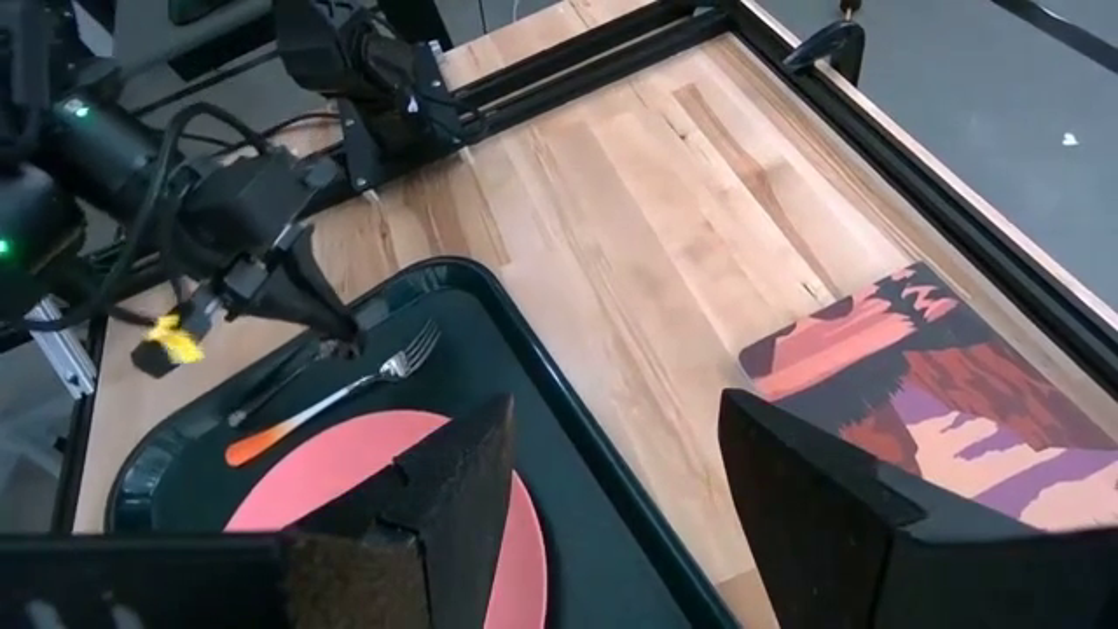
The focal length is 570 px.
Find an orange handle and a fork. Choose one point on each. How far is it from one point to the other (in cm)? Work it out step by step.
Orange handle: at (254, 444), depth: about 45.6 cm
Fork: at (402, 366), depth: about 46.6 cm
Difference across the image: about 13.4 cm
Depth difference = 46.6 - 45.6 = 1.0 cm
Distance = sqrt(difference across the image^2 + depth difference^2) = sqrt(13.4^2 + 1.0^2) = 13.4 cm
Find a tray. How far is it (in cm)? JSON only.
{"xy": [626, 582], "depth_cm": 34.6}
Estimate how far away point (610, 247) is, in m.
0.486
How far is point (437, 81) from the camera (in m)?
0.618
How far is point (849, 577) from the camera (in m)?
0.066
